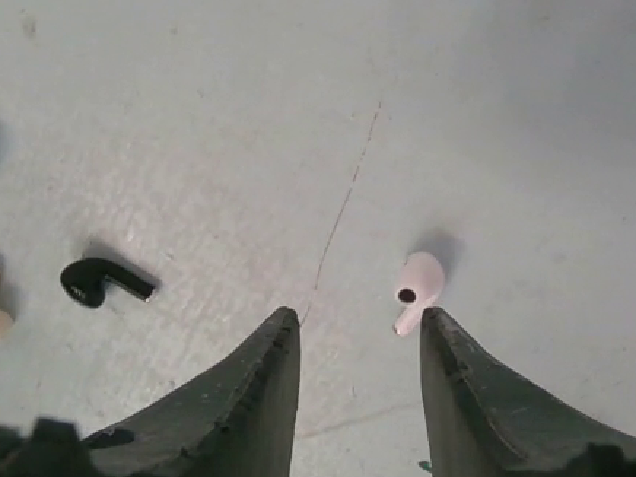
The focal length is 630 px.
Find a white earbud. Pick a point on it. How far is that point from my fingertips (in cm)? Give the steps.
Where the fingertips would meet: pixel (356, 318), depth ≈ 14.9 cm
White earbud: pixel (420, 279), depth ≈ 19.7 cm
Forward = object depth − fingertip depth = 19.7 − 14.9 = 4.8 cm
Right of the fingertips ≈ 2.0 cm
Down from the fingertips ≈ -0.7 cm
Total distance = √(forward² + right² + down²) = √(4.8² + 2.0² + (-0.7)²) = 5.2 cm
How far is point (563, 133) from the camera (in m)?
0.182
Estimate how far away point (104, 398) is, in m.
0.246
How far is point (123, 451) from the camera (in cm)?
6.7
